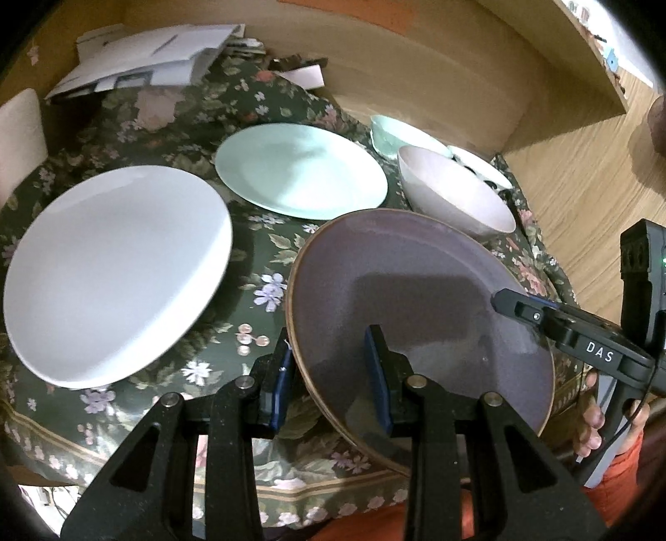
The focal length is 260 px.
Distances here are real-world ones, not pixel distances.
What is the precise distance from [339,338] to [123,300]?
13.6 cm

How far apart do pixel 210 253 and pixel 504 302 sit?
0.692ft

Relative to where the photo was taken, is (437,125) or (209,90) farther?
(437,125)

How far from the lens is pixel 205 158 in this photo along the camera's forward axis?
0.754 feet

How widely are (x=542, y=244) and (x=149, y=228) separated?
526 millimetres

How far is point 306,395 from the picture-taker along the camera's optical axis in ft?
0.410

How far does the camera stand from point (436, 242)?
0.200 m

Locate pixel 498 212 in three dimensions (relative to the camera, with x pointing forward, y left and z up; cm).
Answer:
(26.4, -20.6, 7.0)

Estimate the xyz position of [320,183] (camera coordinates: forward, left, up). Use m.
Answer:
(0.252, 0.013, 0.086)

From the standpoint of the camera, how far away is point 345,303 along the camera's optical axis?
5.69 inches

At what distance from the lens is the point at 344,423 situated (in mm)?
84

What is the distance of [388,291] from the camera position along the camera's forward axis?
16.4cm

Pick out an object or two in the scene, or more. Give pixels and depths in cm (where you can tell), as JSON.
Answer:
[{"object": "white plate", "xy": [112, 274]}, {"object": "purple plate", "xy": [421, 316], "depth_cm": 16.0}]

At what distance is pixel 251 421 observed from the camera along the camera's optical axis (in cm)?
6.6

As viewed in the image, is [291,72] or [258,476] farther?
[291,72]

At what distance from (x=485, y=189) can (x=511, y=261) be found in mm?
100

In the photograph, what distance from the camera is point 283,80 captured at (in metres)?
0.236

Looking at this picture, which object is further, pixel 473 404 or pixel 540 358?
pixel 540 358
